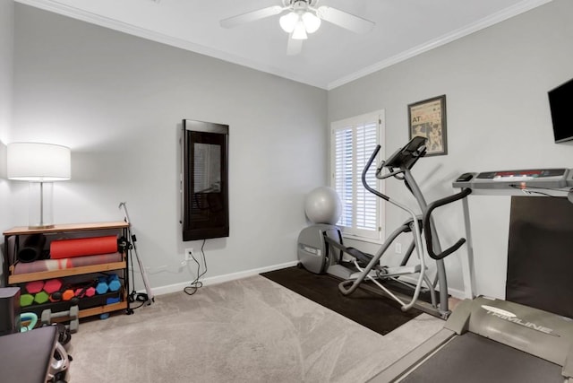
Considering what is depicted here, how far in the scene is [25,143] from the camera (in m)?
2.00

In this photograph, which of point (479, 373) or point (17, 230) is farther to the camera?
point (17, 230)

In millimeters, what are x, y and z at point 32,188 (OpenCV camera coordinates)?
(-2166, -23, 2305)

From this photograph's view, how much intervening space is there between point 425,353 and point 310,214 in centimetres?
236

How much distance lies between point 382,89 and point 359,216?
1710 millimetres

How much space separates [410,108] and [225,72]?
7.39ft

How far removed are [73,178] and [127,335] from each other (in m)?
1.47

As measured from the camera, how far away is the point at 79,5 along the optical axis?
2377 millimetres

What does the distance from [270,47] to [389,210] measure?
8.00 feet

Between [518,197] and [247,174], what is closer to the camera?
[518,197]

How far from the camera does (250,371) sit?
1691mm

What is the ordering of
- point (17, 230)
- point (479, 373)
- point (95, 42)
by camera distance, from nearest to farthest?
point (479, 373) < point (17, 230) < point (95, 42)

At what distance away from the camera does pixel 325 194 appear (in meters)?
3.70

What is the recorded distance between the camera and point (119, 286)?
2.37 m

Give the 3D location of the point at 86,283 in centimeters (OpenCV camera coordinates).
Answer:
(-171, 79, 230)

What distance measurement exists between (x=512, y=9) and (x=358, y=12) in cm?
133

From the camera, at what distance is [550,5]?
2.21 m

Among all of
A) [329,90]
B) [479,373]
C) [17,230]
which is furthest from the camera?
[329,90]

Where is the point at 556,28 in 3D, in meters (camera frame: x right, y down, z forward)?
(2.18, -1.32, 2.18)

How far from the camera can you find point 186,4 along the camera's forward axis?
235cm

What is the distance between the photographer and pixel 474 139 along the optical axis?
2654mm

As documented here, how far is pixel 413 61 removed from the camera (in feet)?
10.3

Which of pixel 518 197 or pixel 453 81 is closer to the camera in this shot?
pixel 518 197
